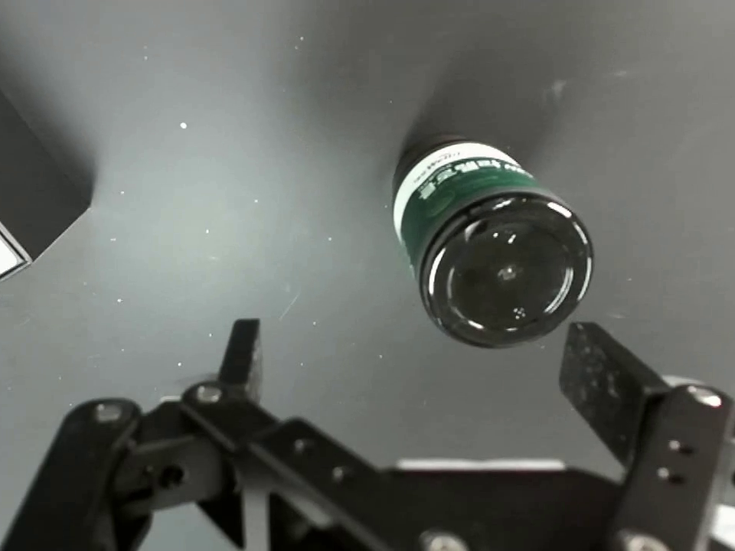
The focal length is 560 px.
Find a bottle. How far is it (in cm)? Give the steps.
Position in the image: (493, 236)
Edges: (412, 267), (569, 207)
Size in the image = √((569 - 412)² + (267 - 207)²) = 168 px
Actual size ≈ 6.0 cm
Depth = focal length · actual size / size in the image = 560 · 6.0 / 168 = 20.0 cm
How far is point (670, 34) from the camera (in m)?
0.280
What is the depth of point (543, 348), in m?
0.365
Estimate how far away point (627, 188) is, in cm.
31.6
